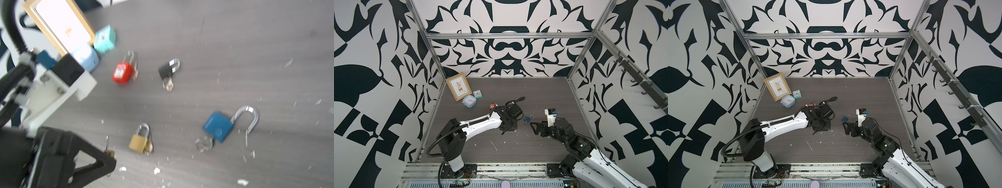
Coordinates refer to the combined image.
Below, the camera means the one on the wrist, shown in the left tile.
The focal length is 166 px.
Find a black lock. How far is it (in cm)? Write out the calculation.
Position in the image: (166, 69)
Edge pixels: (159, 74), (180, 63)
Size in the image = √((180 − 159)² + (74 − 63)²) = 24 px
Physical size ≈ 5.1 cm
Depth = focal length × physical size / size in the image = 166 × 5.1 / 24 = 35.3 cm
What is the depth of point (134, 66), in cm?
43.8
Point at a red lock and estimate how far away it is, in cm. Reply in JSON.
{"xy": [122, 72], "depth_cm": 41.7}
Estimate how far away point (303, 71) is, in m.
0.253
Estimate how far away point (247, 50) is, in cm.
31.0
